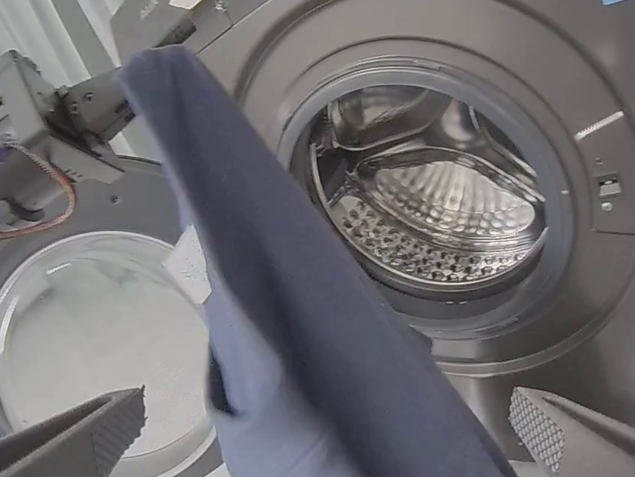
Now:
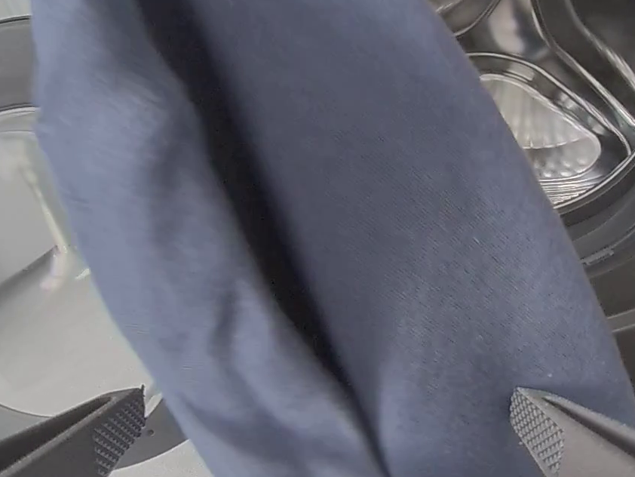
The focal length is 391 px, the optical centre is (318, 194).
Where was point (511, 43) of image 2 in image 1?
[457, 132]
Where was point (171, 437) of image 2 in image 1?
[209, 463]
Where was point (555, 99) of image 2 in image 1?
[495, 179]
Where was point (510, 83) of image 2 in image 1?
[461, 168]
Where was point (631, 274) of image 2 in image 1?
[532, 330]
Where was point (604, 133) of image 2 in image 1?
[535, 201]
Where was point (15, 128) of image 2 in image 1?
[84, 246]
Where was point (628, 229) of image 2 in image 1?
[524, 303]
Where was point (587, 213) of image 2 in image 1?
[502, 288]
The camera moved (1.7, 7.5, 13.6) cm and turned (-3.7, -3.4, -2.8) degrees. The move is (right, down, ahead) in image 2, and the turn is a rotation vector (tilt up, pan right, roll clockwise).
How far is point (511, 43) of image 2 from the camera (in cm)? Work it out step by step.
Match in image 1: (457, 132)
Lens distortion: too large to triangulate
Depth ≈ 46.7 cm
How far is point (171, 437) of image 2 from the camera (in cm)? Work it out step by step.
Match in image 1: (209, 463)
Lens distortion: too large to triangulate
Depth ≈ 35.9 cm
